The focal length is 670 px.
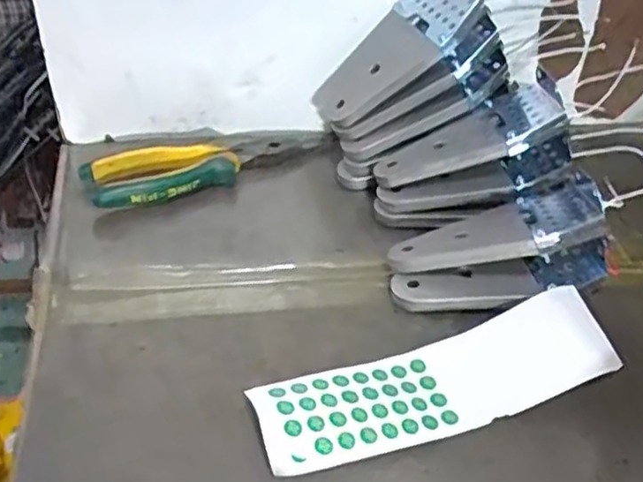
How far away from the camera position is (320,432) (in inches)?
13.86

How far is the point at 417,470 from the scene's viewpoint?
13.80 inches

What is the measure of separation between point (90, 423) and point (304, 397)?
0.117 m

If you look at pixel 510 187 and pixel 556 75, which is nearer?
pixel 510 187

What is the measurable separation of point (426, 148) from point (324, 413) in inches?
8.77

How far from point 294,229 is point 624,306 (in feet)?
0.775

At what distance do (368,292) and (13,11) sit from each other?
0.794 metres

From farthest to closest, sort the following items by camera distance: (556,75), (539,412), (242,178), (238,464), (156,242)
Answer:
(556,75) > (242,178) > (156,242) > (539,412) > (238,464)

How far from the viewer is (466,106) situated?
0.500m

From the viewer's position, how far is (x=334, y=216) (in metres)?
0.511

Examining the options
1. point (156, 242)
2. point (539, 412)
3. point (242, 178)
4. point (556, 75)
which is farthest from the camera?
point (556, 75)

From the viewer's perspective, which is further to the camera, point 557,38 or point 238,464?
point 557,38

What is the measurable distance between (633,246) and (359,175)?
0.717ft

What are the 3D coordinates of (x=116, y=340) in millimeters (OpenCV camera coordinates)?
(-122, 59, 398)

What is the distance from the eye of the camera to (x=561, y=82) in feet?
1.919

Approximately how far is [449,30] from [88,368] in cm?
32.4

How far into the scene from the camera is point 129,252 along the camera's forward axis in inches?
17.90

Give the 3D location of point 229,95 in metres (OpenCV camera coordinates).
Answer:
(-0.073, -0.116, 0.532)

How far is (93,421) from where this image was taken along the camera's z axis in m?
0.367

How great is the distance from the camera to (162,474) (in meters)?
0.342

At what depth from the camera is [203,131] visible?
54.2cm

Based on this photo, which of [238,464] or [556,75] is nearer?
[238,464]

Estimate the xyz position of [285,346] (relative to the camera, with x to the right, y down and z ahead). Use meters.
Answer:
(-0.022, 0.064, 0.405)
